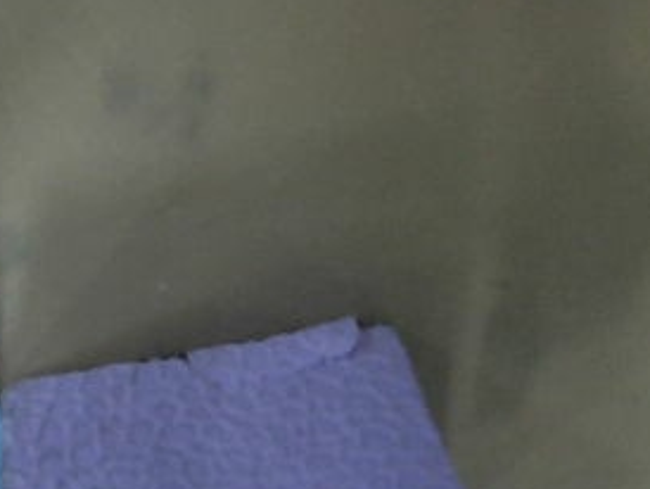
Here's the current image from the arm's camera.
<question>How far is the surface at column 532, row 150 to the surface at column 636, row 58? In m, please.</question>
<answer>0.017</answer>
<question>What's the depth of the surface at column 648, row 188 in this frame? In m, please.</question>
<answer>0.159</answer>
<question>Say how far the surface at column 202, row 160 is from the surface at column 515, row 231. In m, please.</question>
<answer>0.047</answer>
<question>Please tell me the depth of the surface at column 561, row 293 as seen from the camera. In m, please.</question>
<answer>0.169</answer>
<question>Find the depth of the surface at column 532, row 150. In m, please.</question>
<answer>0.150</answer>
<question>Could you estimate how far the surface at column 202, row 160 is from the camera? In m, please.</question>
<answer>0.139</answer>
